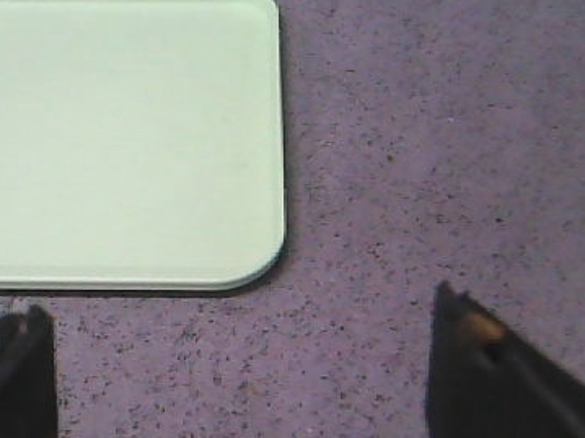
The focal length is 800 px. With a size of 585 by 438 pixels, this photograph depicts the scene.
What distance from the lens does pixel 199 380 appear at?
350 mm

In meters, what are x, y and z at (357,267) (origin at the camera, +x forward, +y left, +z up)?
(0.396, -0.031, -0.023)

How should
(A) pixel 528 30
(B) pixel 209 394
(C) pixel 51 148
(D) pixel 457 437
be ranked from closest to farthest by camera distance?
(D) pixel 457 437
(B) pixel 209 394
(C) pixel 51 148
(A) pixel 528 30

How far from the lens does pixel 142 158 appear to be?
0.438 m

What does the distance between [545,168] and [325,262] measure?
0.461 ft

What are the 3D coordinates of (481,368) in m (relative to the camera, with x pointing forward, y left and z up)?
(0.098, -0.022, -0.017)

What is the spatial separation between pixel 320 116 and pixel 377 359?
0.167 meters

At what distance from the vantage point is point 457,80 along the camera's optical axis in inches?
19.82

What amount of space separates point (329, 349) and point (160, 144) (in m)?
0.158

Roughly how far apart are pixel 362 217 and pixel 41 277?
16.3 centimetres

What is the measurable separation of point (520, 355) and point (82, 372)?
0.928 feet

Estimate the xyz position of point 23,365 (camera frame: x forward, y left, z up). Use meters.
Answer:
(0.100, 0.034, -0.018)

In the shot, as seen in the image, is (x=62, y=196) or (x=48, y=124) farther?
(x=48, y=124)

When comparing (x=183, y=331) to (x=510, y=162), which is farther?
(x=510, y=162)

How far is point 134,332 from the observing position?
0.365 m

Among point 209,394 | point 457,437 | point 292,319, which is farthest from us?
point 292,319

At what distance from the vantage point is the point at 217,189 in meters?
0.425

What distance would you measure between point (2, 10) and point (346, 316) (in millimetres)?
335

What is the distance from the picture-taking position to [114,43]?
51.3cm

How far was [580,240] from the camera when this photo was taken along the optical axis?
41.4cm

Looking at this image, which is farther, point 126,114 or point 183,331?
point 126,114

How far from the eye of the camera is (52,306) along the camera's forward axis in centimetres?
37.3

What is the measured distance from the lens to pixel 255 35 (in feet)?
1.725
